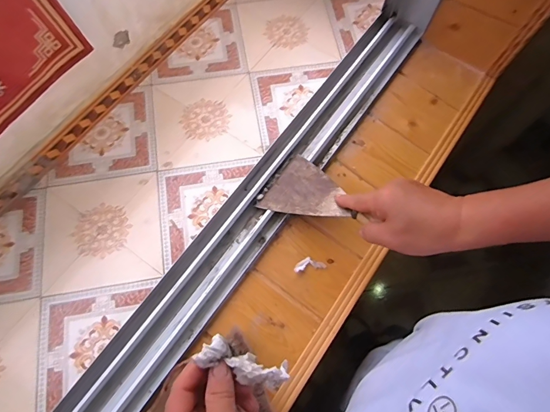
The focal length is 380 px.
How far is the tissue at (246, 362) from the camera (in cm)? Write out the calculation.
Opposite edges: (202, 346), (287, 379)
Physical size ≈ 7.4 cm
Apparent size = √((287 - 202)² + (379 - 346)²) = 91 px
Depth = focal length × physical size / apparent size = 380 × 7.4 / 91 = 30.9 cm
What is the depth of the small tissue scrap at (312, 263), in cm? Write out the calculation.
Opposite edges: (293, 269), (325, 264)
Physical size ≈ 4.0 cm
Apparent size = √((325 - 293)² + (269 - 264)²) = 32 px
Depth = focal length × physical size / apparent size = 380 × 4.0 / 32 = 47.5 cm
